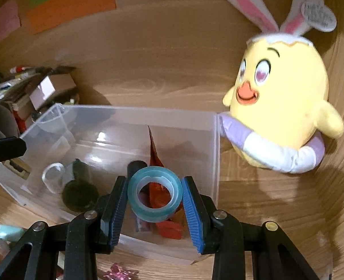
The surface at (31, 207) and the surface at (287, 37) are 40.2 cm apart.
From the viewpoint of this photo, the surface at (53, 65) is 28.8 cm away.
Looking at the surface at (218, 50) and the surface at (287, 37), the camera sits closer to the surface at (287, 37).
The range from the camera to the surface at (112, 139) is 26.7 cm.
